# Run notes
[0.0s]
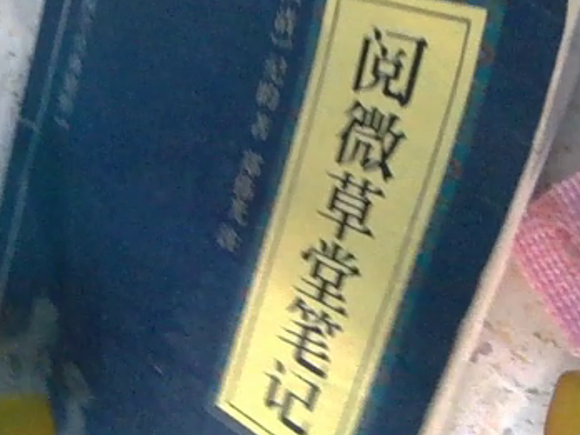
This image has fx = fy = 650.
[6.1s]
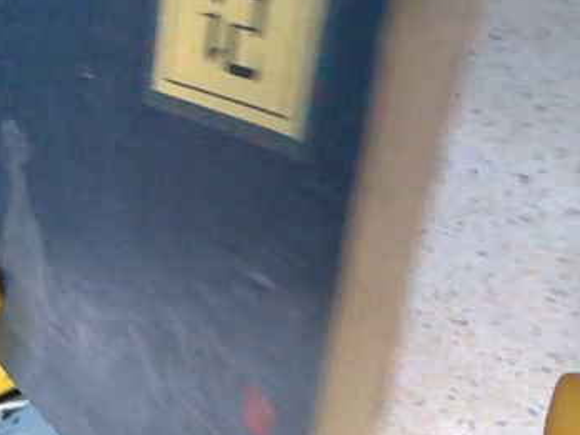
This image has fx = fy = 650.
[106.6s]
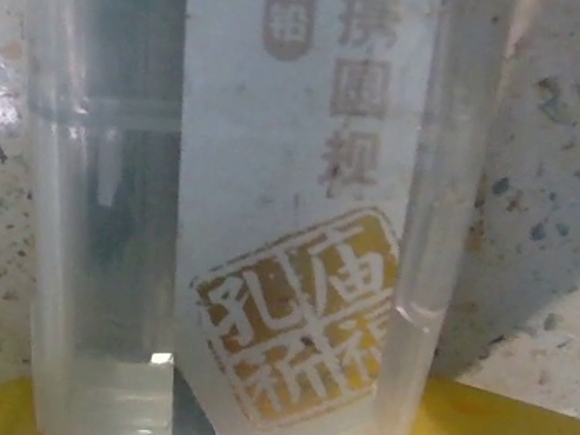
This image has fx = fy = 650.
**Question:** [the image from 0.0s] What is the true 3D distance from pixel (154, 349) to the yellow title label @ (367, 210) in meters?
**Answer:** around 0.06 m

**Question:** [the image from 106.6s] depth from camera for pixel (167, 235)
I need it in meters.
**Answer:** around 0.07 m

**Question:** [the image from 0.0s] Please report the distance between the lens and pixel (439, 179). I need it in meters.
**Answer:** around 0.11 m

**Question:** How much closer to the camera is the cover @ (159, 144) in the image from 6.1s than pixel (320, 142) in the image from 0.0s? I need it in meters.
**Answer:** 0.03 m

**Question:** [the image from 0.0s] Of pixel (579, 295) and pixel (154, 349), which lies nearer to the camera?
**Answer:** pixel (579, 295)

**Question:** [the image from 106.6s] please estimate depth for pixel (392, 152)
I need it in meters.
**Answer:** around 0.07 m

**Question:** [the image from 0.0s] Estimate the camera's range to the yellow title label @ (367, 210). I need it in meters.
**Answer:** around 0.12 m

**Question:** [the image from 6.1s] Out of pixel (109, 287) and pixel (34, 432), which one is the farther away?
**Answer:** pixel (34, 432)

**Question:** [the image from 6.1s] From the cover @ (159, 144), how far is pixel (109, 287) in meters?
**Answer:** around 0.03 m

